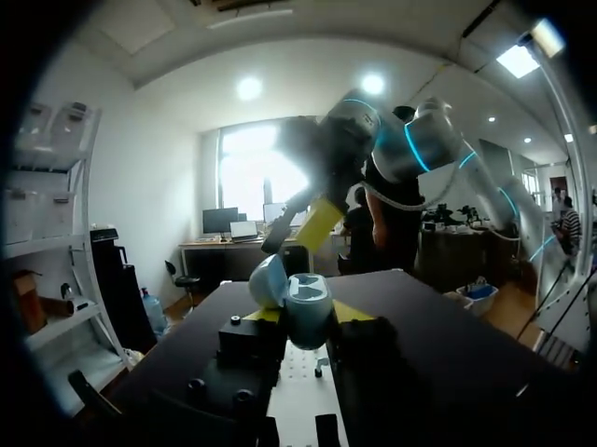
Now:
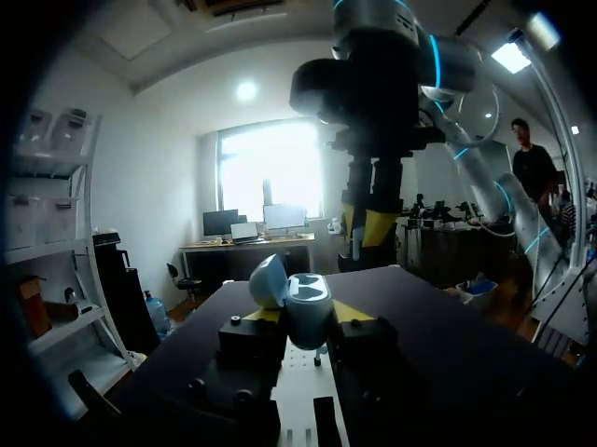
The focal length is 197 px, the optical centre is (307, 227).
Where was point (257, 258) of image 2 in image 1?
[257, 257]
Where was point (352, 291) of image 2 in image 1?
[353, 292]
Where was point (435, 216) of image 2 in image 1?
[436, 219]
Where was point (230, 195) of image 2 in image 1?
[230, 192]
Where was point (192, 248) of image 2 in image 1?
[191, 245]
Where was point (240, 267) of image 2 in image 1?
[239, 267]
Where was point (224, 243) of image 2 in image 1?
[223, 241]
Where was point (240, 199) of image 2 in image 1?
[240, 197]
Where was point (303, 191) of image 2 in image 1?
hidden
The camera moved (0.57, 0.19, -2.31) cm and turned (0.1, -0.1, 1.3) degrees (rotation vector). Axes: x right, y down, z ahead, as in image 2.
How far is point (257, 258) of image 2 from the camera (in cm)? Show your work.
In image 1: (257, 257)
Lens distortion: small
With the camera's turn undone = (257, 257) rotated by (-0.1, 0.1, -1.3) degrees = (258, 258)
Parallax in x = 258 − 257 = 1 px, too small to triangulate
Estimated depth ≈ 258.0 cm
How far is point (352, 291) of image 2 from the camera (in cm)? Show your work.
In image 1: (353, 292)
Lens distortion: small
With the camera's turn undone = (353, 292) rotated by (-0.1, 0.1, -1.3) degrees = (355, 291)
Parallax in x = 355 − 352 = 3 px, too small to triangulate
Estimated depth ≈ 54.3 cm
